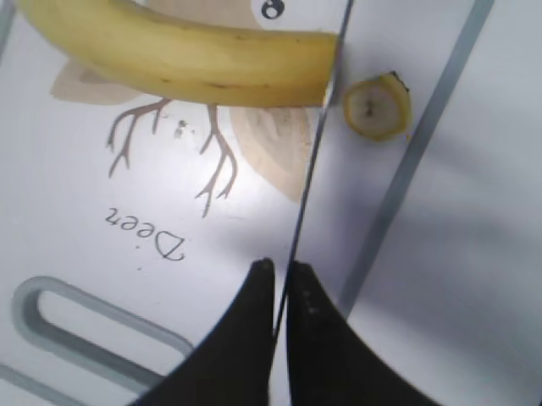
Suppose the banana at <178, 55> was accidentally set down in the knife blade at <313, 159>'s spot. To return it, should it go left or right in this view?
Left
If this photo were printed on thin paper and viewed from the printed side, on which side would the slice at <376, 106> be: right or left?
Right
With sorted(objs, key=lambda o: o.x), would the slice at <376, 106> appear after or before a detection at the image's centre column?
After
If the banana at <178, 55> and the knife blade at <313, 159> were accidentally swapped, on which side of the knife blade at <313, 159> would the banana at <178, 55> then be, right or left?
Right
